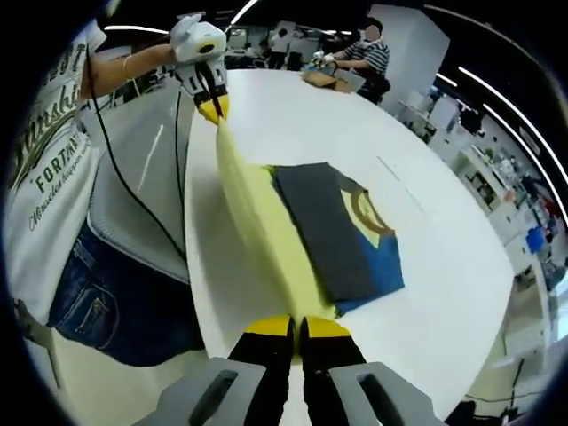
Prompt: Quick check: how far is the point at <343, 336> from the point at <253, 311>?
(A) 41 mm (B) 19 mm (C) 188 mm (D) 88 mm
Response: C

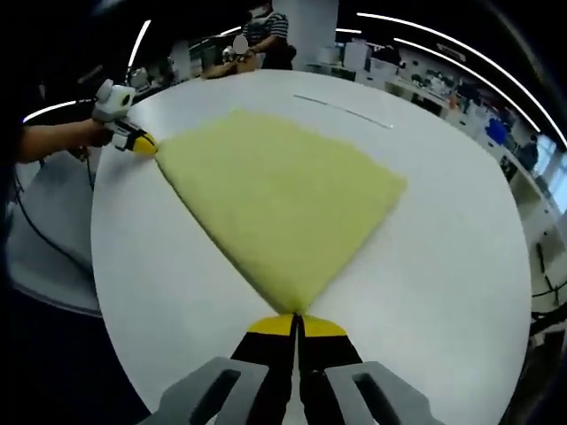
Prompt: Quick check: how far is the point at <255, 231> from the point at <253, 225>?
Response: 7 mm.

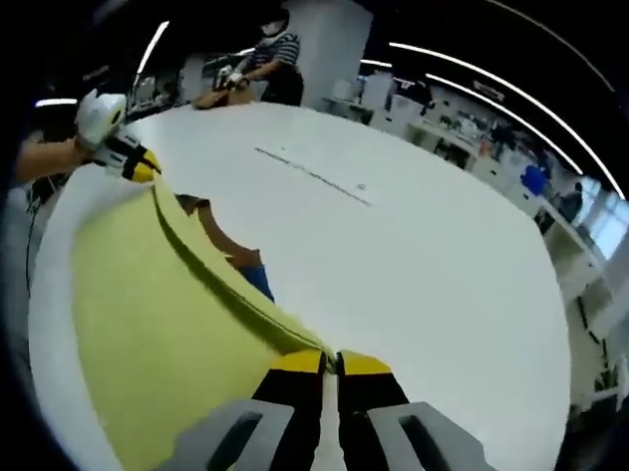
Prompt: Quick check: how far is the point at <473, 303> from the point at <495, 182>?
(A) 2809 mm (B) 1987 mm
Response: B

